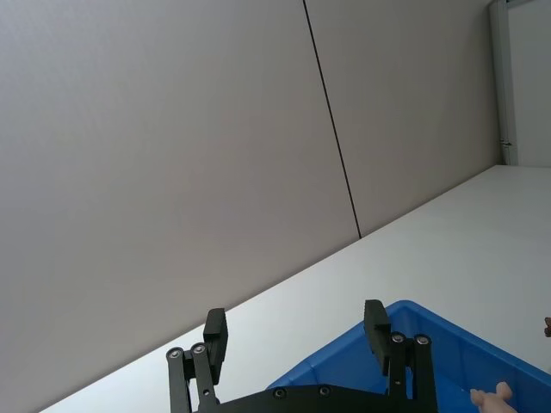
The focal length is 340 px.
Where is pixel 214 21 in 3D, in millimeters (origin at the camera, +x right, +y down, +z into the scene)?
(-89, -257, 483)

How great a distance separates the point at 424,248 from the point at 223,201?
1.103ft

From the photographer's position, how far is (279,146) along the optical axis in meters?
0.552

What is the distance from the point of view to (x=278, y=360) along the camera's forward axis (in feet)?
1.365

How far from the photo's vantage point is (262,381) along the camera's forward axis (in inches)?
15.40

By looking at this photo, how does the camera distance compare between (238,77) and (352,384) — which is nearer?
(352,384)

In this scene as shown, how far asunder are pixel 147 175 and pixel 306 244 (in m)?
0.291

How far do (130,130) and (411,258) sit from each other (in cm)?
46.1

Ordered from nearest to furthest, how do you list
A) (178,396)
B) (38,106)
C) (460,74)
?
1. (178,396)
2. (38,106)
3. (460,74)

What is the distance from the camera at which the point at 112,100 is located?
0.440 meters

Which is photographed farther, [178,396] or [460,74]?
[460,74]

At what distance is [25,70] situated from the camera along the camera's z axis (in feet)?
1.303

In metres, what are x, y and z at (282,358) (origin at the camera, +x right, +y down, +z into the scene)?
(0.007, 0.194, 0.417)

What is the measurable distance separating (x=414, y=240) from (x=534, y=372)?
355mm

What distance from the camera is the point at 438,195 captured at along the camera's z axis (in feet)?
2.399

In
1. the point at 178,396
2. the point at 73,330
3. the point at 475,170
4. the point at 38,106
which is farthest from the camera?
the point at 475,170

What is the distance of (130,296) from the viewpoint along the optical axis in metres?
0.481

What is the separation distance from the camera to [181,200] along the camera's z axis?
19.55 inches

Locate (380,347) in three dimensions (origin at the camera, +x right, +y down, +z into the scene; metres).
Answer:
(0.047, 0.066, 0.154)

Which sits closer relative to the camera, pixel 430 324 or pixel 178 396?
pixel 178 396

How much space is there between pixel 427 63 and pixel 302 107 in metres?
0.294

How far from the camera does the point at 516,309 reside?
1.287ft

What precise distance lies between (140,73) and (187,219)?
21.1 cm
